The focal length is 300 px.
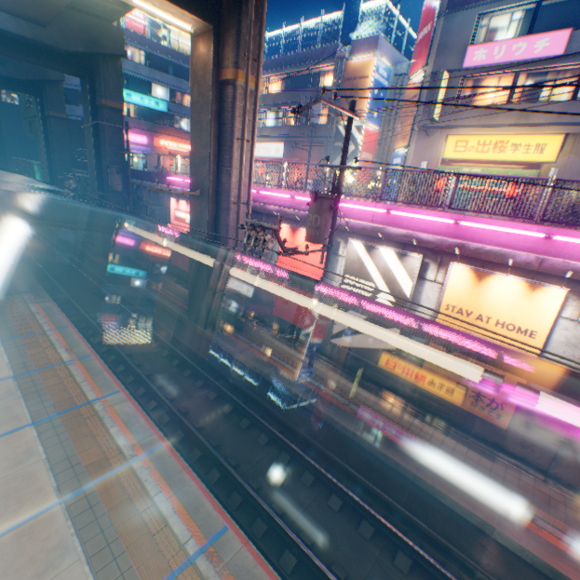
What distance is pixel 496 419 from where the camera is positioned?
8.79 meters

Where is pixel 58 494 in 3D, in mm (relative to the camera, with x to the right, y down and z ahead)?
(-5313, 4691, 6885)

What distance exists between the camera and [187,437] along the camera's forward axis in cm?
1028

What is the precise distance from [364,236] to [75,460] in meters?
11.1

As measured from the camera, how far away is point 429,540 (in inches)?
322

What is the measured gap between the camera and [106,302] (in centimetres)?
1938

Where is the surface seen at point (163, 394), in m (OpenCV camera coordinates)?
(-4.90, 4.03, 11.59)

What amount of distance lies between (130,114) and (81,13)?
66.9ft

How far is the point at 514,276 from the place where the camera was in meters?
8.43

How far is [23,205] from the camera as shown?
11.1ft

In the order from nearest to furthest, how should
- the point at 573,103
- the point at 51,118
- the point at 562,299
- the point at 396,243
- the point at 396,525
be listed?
1. the point at 562,299
2. the point at 396,525
3. the point at 396,243
4. the point at 573,103
5. the point at 51,118

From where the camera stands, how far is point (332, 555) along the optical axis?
7453 mm

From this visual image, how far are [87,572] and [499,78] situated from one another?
84.3 feet

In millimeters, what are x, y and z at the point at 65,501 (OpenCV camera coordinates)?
(-5057, 4760, 6771)

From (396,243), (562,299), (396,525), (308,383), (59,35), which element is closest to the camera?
(562,299)

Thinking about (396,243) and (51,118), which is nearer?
(396,243)

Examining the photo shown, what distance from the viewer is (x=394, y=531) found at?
783 cm

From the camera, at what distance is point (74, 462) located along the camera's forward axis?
7.66m

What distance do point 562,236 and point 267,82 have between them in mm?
31489

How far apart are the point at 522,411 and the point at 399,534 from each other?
16.6ft

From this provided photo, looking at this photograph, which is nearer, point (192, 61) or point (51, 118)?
point (192, 61)

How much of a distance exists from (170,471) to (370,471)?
19.4ft

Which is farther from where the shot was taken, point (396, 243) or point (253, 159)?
point (253, 159)
